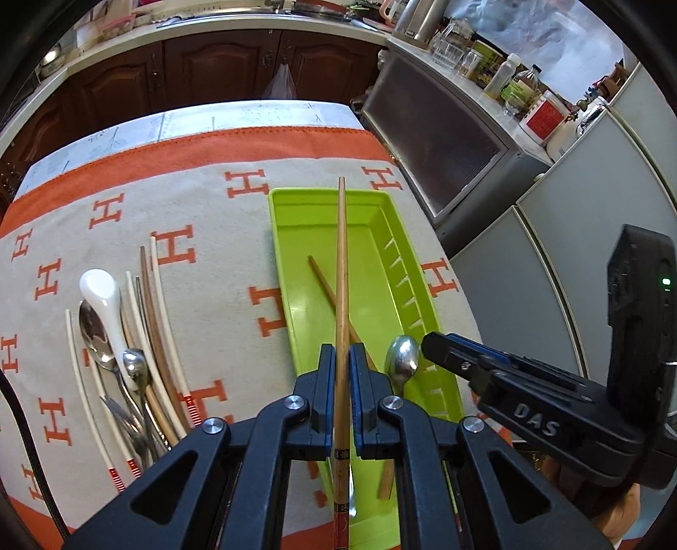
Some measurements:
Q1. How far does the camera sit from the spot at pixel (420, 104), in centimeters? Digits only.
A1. 59.3

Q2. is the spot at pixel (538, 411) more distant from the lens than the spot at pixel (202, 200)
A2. no

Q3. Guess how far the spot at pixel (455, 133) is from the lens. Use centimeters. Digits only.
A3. 52.6

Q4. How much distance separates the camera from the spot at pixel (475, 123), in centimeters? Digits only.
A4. 46.0

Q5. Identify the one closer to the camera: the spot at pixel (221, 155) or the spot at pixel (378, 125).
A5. spot at pixel (221, 155)

